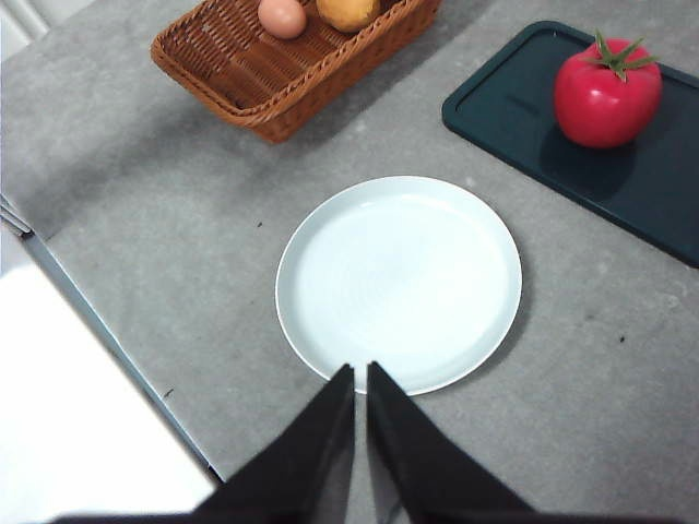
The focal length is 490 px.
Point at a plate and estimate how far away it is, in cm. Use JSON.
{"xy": [399, 275], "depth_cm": 38.8}
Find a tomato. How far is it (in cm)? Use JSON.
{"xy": [607, 87], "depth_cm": 35.6}
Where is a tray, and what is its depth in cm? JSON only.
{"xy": [639, 185], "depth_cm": 38.6}
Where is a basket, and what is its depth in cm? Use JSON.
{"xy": [265, 84], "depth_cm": 53.0}
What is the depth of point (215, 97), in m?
0.44
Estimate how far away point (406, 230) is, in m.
0.41
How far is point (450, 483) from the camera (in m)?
0.07
